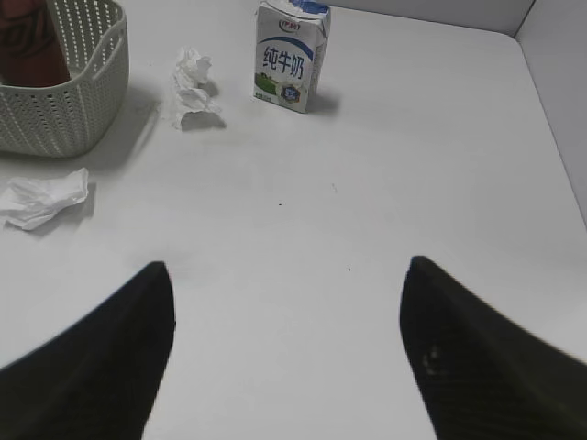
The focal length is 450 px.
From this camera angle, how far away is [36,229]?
1.220ft

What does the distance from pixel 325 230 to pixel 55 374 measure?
334mm

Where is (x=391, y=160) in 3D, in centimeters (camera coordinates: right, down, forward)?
(9.8, -4.4, 46.1)

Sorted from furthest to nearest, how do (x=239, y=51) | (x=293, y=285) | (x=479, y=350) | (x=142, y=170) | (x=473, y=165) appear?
(x=239, y=51)
(x=473, y=165)
(x=142, y=170)
(x=293, y=285)
(x=479, y=350)

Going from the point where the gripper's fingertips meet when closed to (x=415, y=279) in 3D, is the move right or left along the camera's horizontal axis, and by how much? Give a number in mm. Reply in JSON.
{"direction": "right", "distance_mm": 31}

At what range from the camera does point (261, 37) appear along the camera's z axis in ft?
1.48

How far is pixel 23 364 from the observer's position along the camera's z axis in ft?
0.24

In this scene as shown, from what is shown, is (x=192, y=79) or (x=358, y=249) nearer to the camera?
(x=358, y=249)

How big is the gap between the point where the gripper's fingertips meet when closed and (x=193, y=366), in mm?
225

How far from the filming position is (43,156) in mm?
419

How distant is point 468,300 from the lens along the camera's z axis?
96 millimetres

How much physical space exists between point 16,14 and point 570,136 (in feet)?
1.74

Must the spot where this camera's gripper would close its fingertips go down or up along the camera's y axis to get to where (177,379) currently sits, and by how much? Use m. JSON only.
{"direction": "down", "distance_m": 0.095}

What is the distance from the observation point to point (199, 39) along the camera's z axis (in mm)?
560

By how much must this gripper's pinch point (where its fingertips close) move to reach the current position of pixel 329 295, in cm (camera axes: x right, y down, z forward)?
(2.9, 4.8, 23.8)

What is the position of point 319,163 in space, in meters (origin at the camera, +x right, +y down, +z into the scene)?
(0.024, -0.040, 0.450)

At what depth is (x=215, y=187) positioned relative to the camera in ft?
1.37

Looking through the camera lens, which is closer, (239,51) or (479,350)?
(479,350)

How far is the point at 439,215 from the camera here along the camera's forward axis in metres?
0.42

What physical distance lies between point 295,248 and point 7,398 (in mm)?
323

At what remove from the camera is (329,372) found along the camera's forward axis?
0.32 m

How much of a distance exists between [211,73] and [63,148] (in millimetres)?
191

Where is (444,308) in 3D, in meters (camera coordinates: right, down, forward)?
(0.031, 0.022, 0.095)

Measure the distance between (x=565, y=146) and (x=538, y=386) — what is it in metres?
0.50

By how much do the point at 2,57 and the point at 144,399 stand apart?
0.37 m

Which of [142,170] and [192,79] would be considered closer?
[142,170]

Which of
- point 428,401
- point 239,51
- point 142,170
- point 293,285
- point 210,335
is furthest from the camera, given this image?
point 239,51
